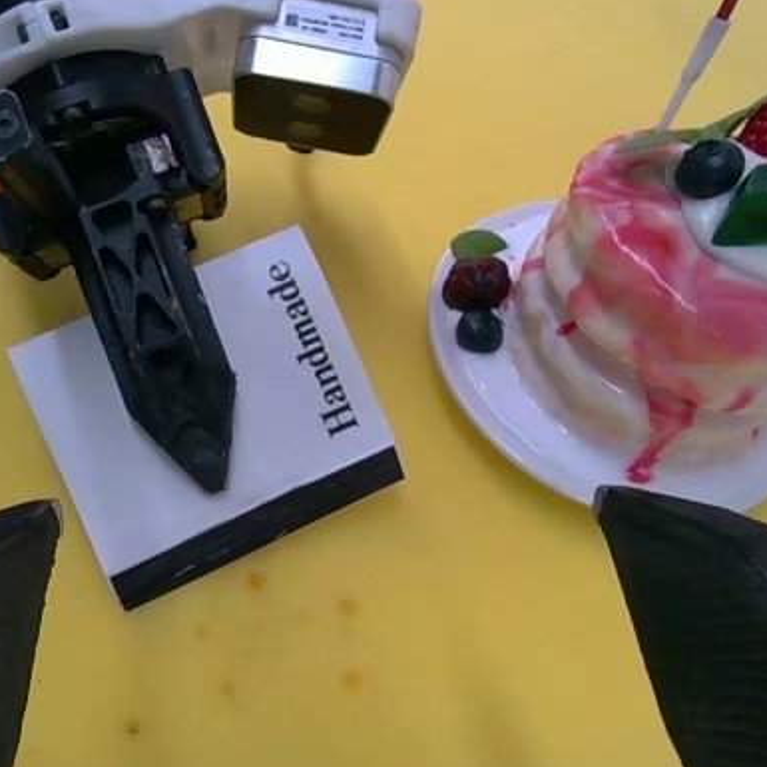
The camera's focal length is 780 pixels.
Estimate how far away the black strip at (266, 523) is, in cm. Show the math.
True size: about 8.4 cm
Edge pixels: (117, 595), (397, 460)
Size in pixels = sqrt((397 - 117)^2 + (595 - 460)^2) = 311 px
Depth = focal length * true size / size in pixels = 780 * 8.4 / 311 = 21.1 cm
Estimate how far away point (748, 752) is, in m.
0.072
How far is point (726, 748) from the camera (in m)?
0.076
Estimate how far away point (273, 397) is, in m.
0.214
